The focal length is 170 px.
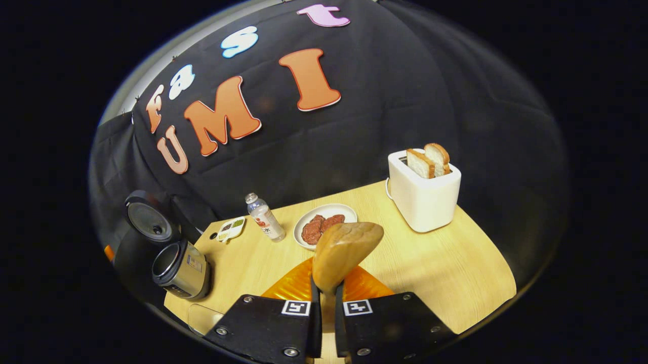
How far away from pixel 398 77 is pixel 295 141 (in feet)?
1.682

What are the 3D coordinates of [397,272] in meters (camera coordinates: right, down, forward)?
(0.153, 0.210, 0.269)

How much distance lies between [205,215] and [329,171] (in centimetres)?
91.2

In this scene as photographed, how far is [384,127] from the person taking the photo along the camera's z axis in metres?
0.563

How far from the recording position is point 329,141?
60.2 centimetres

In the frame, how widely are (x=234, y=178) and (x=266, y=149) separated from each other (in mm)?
241

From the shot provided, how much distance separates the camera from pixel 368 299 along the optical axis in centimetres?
6.7

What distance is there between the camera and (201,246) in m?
0.581

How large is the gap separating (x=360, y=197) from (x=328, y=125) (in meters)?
0.328

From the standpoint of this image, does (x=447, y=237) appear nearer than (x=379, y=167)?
Yes

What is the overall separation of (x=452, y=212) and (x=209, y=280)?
30.15 inches

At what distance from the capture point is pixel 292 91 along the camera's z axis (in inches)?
19.66

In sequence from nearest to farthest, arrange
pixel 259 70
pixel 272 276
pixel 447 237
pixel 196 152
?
pixel 447 237 < pixel 272 276 < pixel 259 70 < pixel 196 152

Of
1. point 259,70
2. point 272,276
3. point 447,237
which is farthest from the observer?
point 259,70

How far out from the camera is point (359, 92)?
0.497 metres

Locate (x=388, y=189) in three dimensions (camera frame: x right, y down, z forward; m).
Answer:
(0.234, 0.021, 0.569)

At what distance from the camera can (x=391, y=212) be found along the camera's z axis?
1.492ft

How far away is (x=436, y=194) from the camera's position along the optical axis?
0.876ft

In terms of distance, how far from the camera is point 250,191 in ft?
2.382

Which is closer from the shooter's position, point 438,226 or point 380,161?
point 438,226

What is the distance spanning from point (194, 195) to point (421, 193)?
1141mm

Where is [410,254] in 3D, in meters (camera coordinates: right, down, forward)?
(0.194, 0.178, 0.300)

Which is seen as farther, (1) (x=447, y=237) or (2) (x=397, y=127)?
(2) (x=397, y=127)
